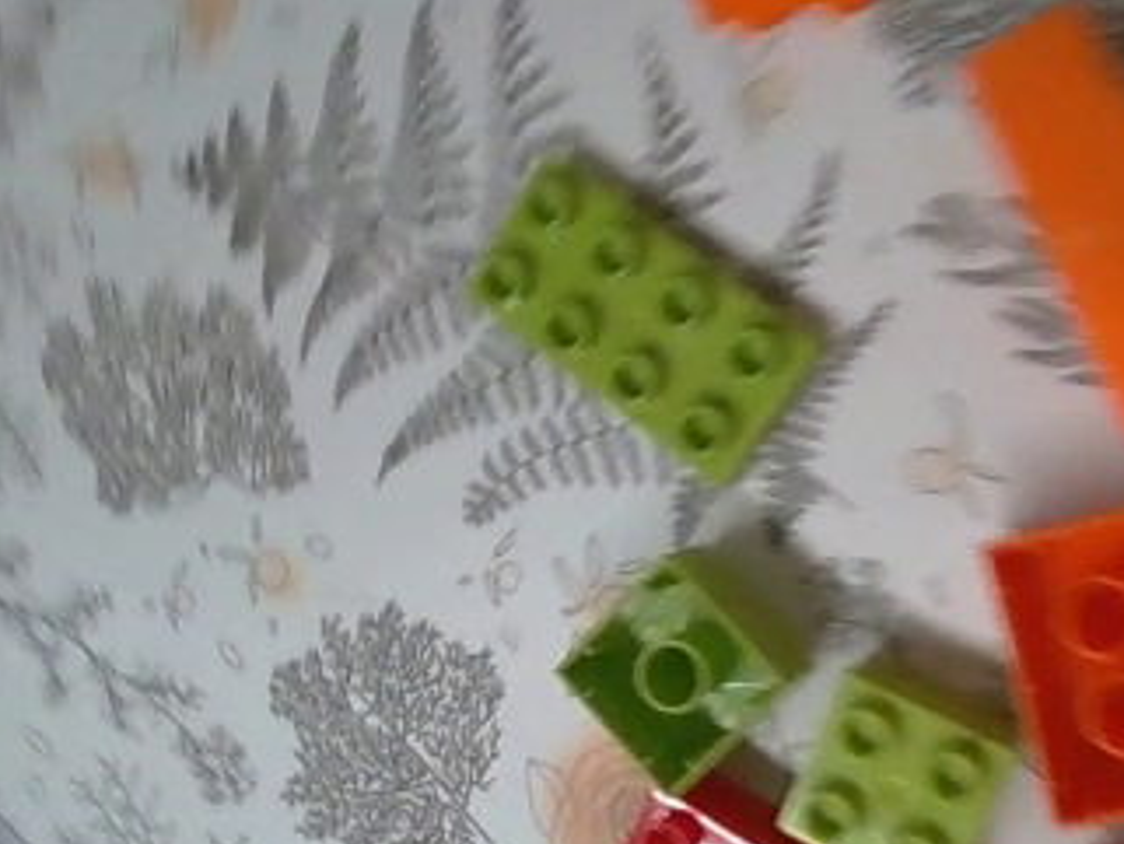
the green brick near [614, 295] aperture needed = 3.2 cm.
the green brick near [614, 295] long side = 6.3 cm.
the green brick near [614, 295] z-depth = 24.9 cm.
